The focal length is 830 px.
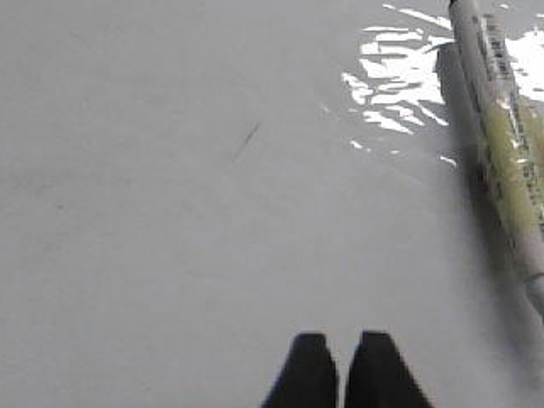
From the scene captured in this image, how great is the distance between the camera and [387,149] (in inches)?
11.31

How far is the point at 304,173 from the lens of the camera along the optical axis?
0.286 meters

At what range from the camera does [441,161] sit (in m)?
0.284

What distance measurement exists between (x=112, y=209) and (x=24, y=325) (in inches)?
1.78

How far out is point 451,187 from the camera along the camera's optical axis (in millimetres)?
281

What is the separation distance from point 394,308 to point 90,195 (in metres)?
0.108

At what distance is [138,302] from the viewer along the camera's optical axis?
274mm

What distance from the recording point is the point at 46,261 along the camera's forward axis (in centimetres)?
28.0

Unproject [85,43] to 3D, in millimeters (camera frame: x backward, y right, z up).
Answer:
(-308, -67, 59)

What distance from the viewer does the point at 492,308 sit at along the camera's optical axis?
0.267 m

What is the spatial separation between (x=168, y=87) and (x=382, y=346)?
20.8 cm

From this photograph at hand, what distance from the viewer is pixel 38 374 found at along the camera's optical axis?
0.878 ft

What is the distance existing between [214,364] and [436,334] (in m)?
0.070

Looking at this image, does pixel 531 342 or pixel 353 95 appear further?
pixel 353 95

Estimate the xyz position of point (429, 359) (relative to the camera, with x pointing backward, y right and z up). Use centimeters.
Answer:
(-26.2, 5.0, -4.9)

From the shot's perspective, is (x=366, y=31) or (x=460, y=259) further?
(x=366, y=31)

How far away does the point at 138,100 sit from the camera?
0.299 meters

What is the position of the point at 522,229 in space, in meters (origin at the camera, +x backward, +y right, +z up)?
(-0.248, 0.076, -0.008)

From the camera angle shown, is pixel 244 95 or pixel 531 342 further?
pixel 244 95

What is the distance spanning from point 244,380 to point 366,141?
9.0cm

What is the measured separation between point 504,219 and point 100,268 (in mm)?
130
